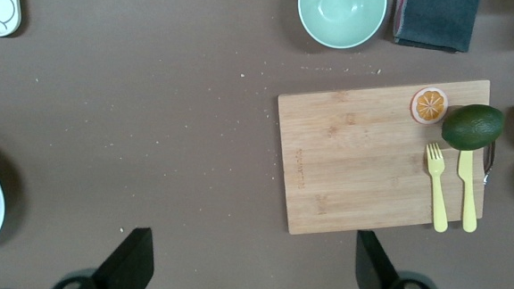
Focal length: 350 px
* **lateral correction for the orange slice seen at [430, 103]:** right
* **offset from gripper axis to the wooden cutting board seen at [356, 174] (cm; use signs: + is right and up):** (13.7, -8.5)
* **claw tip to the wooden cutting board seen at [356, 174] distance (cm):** 42.0
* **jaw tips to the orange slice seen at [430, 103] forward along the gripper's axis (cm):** 37.3
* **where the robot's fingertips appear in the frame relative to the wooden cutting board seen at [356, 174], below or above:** below
